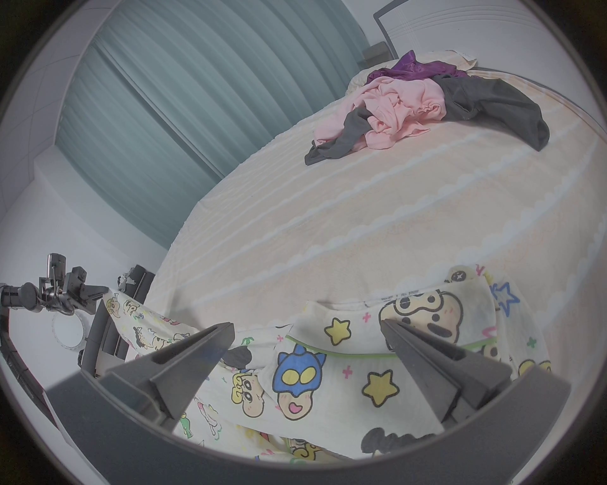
What's the straight distance from the point at (433, 141) over to the point at (393, 115)? (in cm) A rough figure will do. Reply in plain English.
Answer:
The 3D distance between the point at (433, 141) and the point at (393, 115) comes to 8 cm.
Which of the point at (284, 306) and the point at (358, 199) is the camera farther from? Reply in plain English.
Answer:
Of the pair the point at (284, 306) and the point at (358, 199), the one farther out is the point at (358, 199).
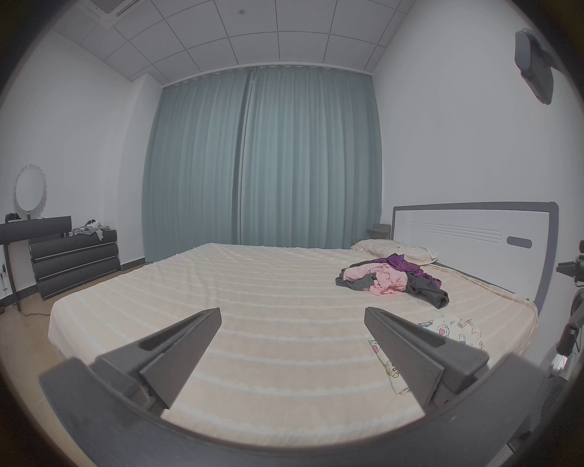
What's the straight distance from the point at (333, 96) over to the point at (299, 269)? (in cm) A rough figure will do. Reply in plain English.
Answer:
The 3D distance between the point at (333, 96) and the point at (299, 269) comes to 221 cm.
Which of the point at (346, 314) and the point at (161, 137) is the camera farther from? Reply in plain English.
Answer:
Of the pair the point at (346, 314) and the point at (161, 137), the one farther out is the point at (161, 137).
